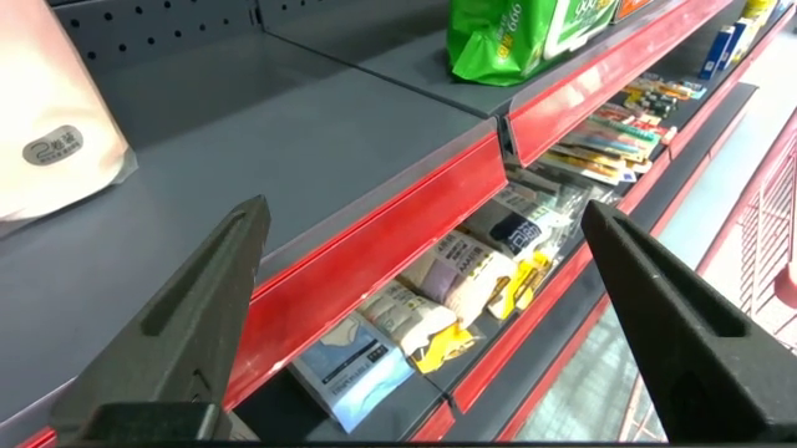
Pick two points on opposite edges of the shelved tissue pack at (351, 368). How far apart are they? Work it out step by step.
Actual span ≈ 12.5 cm
Edges: (318, 400), (386, 336)
Span in the image = √((386 − 318)² + (400 − 336)²) = 93 px
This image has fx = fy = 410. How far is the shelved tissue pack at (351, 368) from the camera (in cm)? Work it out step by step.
Depth = focal length × actual span ÷ span in the image = 410 × 12.5 ÷ 93 = 55.1 cm
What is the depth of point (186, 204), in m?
0.225
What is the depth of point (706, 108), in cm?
117.0
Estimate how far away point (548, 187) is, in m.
0.814
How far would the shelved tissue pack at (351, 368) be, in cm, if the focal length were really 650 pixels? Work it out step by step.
Depth = focal length × actual span ÷ span in the image = 650 × 12.5 ÷ 93 = 87.4 cm
